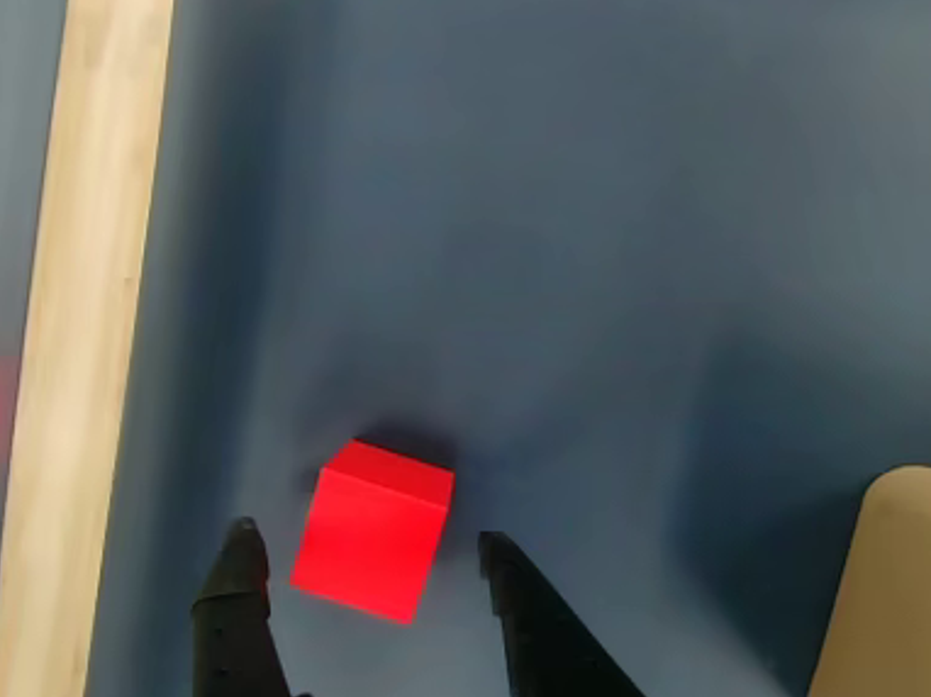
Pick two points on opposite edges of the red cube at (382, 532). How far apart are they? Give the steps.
Actual span ≈ 2.9 cm
Edge pixels: (310, 511), (436, 549)
Apparent span = √((436 - 310)² + (549 - 511)²) = 132 px
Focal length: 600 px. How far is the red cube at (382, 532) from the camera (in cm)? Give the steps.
Distance from the camera = focal length × actual span / apparent span = 600 × 2.9 / 132 = 13.2 cm
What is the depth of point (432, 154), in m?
0.145
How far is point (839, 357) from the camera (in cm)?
14.4
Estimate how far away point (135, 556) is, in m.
0.168
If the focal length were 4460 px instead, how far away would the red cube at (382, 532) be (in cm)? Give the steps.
Distance from the camera = focal length × actual span / apparent span = 4460 × 2.9 / 132 = 98.0 cm
